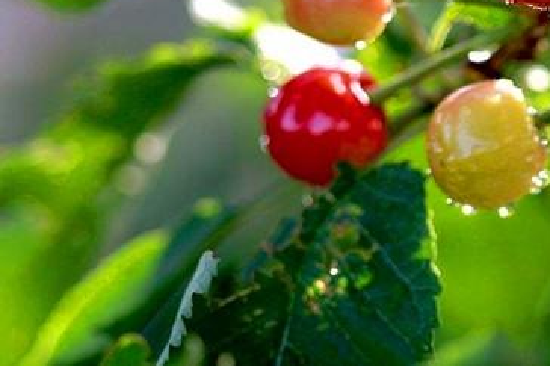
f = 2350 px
Along the viewing direction, how far away is the pale yellow cherry at [485, 145]?
Answer: 26.8 cm
Depth of the spot at [150, 260] from the viewer?
Answer: 31.4 cm
How far would I have to move to get from the pale yellow cherry at [485, 145] to the spot at [85, 127] in a straight line?
Answer: 9.7 cm
80 cm: is the spot at [85, 127] farther than that from the camera?
Answer: no
I want to know how far the spot at [478, 141] is from the spot at [150, 260].
Answer: 6.6 cm
depth from camera for the spot at [478, 141]
Answer: 26.8 cm
